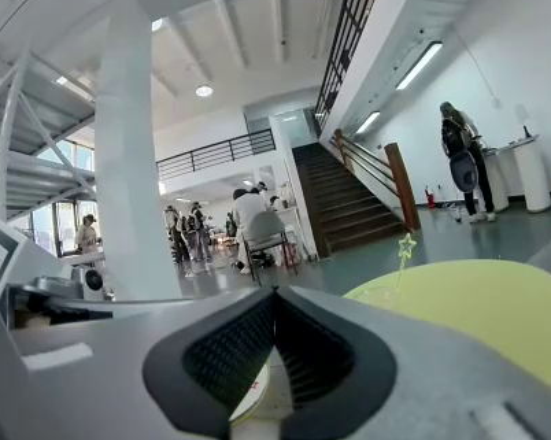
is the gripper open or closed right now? the fingers look closed or nearly closed, since their tips meet at the far end.
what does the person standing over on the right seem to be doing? standing at a white counter
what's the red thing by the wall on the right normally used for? it looks like a fire extinguisher, which is used for putting out small fires.
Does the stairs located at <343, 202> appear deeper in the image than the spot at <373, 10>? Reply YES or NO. YES
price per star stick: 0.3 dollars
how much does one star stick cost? one star stick costs 0.3 dollars.
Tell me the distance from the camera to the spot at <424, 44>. 1.91 metres
